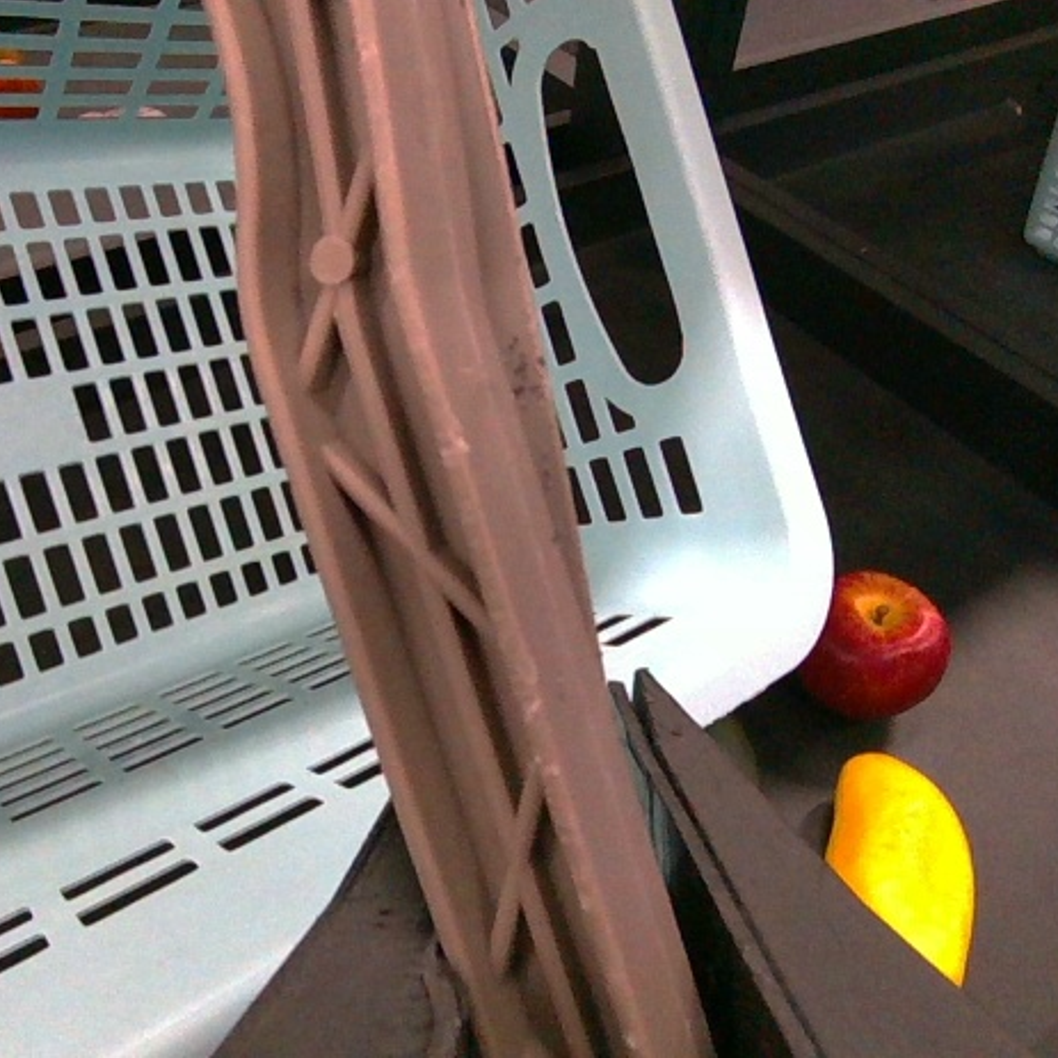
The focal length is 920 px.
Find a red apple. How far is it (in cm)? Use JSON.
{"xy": [880, 656], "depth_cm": 46.9}
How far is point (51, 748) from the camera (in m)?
0.29
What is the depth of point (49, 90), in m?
0.29
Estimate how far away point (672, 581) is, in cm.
29.8
